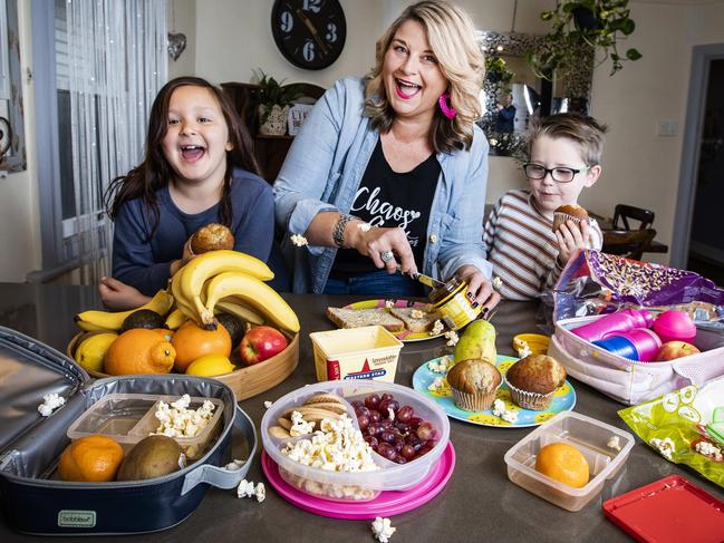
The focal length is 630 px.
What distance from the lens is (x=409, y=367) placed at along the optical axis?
135 centimetres

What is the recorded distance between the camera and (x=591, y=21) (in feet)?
14.6

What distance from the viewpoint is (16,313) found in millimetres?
1568

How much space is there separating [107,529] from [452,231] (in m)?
1.51

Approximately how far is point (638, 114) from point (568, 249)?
4139 millimetres

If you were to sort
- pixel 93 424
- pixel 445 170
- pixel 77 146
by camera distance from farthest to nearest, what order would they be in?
1. pixel 77 146
2. pixel 445 170
3. pixel 93 424

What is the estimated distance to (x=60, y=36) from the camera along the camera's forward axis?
2.49m

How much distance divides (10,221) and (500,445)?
76.7 inches

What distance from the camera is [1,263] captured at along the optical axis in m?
2.21

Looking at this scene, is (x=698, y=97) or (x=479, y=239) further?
(x=698, y=97)

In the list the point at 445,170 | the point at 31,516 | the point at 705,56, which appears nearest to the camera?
the point at 31,516

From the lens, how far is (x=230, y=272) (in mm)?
1273

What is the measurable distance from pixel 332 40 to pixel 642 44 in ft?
8.40

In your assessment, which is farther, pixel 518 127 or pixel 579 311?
pixel 518 127

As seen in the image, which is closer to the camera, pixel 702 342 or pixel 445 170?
pixel 702 342

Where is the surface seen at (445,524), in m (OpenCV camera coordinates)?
(0.11, 0.34, 0.84)

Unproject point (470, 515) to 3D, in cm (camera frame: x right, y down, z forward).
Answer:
(15, 34, 86)

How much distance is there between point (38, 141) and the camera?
233 cm

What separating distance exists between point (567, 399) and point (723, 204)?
759cm

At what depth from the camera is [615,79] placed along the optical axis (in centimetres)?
515

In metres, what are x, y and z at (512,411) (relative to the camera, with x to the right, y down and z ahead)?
(0.27, 0.25, 1.13)

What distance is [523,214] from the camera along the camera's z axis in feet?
7.04

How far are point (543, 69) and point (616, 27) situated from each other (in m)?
0.64
